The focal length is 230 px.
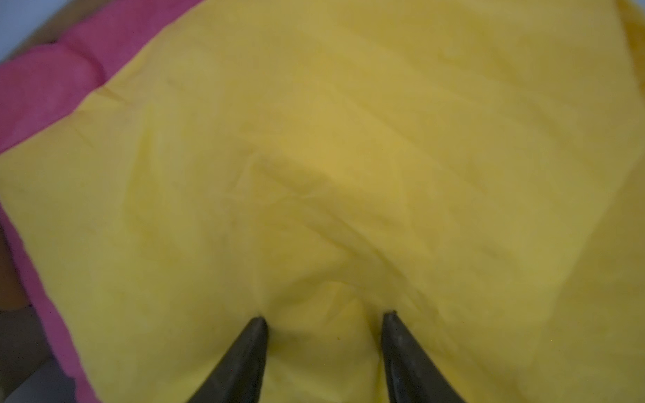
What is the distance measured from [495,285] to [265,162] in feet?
0.307

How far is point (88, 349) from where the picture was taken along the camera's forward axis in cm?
9.0

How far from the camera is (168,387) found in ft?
0.298

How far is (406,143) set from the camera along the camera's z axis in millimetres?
93

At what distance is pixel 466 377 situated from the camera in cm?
8.7

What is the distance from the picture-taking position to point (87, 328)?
0.298 ft

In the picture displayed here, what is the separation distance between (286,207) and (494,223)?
0.077 meters

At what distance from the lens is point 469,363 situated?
0.285 ft

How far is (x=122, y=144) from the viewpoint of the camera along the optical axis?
94 millimetres

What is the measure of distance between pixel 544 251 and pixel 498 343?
0.116ft

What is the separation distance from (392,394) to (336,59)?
4.72 inches

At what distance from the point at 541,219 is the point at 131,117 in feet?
0.551

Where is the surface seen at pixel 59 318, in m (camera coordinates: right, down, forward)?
(-0.100, 0.041, 0.090)

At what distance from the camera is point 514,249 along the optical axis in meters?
0.086

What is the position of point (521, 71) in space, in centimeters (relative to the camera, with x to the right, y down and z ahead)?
(7.7, -4.7, 9.0)

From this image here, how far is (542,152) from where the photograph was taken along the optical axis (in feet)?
0.291

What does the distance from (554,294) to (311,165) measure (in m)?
0.098

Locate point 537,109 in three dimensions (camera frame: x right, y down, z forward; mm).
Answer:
(83, -33, 90)
